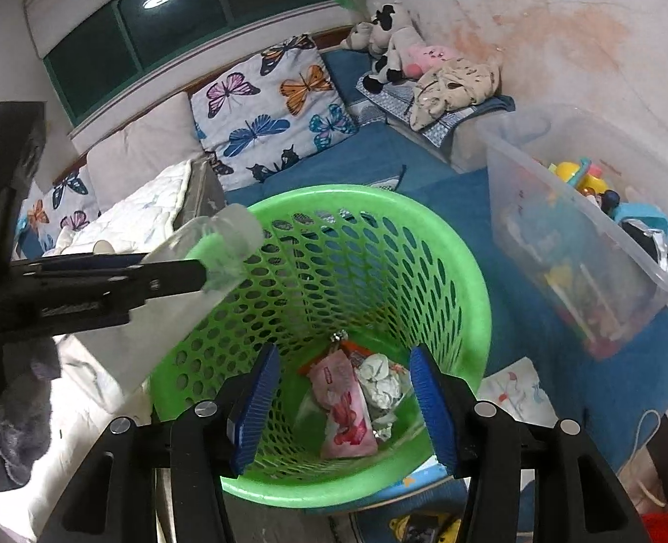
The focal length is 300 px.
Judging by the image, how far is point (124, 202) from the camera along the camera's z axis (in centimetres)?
53.3

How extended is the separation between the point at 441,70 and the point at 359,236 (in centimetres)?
74.6

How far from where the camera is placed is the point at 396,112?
3.074 feet

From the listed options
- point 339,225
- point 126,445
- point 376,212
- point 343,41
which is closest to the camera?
point 126,445

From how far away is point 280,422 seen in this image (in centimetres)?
33.9

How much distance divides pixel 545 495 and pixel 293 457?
0.267 metres

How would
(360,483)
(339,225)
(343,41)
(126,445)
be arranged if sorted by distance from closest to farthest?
1. (126,445)
2. (360,483)
3. (339,225)
4. (343,41)

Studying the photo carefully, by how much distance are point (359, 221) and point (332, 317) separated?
0.171 m

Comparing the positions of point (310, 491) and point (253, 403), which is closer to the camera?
point (253, 403)

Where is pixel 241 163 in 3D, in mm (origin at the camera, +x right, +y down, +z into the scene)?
(-350, -407, 1060)

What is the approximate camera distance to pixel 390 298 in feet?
1.158

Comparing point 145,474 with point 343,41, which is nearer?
point 145,474

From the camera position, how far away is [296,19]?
138.3 centimetres

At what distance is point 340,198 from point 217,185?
34.3cm

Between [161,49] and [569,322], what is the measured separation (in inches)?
93.58

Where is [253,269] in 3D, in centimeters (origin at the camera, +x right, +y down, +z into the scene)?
(-8.8, -0.2, 32.4)

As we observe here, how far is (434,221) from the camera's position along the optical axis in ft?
0.755

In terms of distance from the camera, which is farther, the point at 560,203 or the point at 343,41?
the point at 343,41

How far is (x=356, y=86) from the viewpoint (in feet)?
3.632

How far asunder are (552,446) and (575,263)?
0.409 meters

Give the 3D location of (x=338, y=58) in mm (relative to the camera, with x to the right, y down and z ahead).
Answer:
(13, -882, 1034)

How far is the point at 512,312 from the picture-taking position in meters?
0.454

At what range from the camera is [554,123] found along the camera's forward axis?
465 mm
